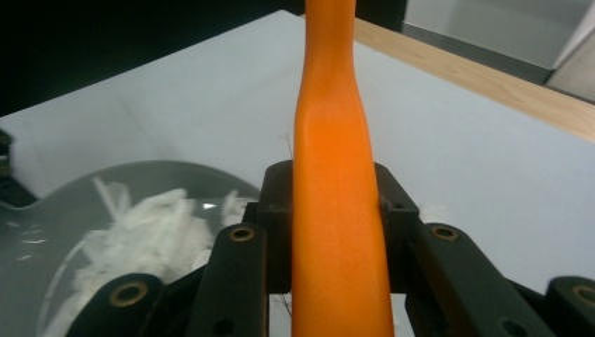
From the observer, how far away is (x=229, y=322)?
4.8 cm

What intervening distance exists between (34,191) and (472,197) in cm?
37.2

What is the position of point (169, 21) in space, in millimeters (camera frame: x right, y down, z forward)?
(-178, -204, 422)

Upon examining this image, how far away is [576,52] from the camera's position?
1.524 metres

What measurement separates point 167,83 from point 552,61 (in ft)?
5.410

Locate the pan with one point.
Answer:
[42,232]

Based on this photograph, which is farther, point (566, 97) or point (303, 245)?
point (566, 97)

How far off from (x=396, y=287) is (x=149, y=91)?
36.6 cm

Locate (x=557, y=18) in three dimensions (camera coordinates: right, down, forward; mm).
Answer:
(1064, -608, 1238)

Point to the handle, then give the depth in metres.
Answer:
[336, 211], 0.078 metres

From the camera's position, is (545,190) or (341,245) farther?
(545,190)

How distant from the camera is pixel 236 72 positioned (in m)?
0.379

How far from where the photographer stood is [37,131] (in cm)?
32.2

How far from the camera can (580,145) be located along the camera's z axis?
27.3 cm

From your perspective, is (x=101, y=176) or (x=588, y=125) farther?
(x=588, y=125)

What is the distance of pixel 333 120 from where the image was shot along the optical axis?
0.094 meters

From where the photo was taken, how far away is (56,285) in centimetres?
21.0

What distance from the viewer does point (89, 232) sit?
0.235m

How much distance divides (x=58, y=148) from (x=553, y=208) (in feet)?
1.459
